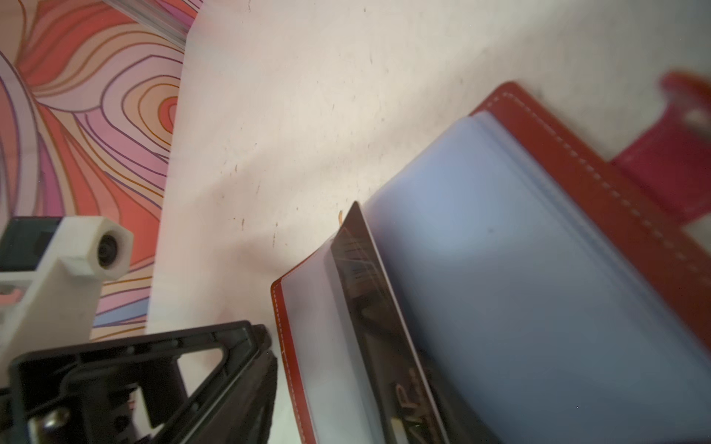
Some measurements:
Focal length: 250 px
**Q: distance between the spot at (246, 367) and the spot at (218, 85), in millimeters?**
349mm.

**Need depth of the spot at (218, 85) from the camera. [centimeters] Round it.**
34cm.

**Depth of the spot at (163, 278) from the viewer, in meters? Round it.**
0.38m.

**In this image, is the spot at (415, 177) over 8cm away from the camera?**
Yes.

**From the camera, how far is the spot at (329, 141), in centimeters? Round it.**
16cm.

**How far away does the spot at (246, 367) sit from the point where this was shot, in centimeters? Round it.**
11cm.

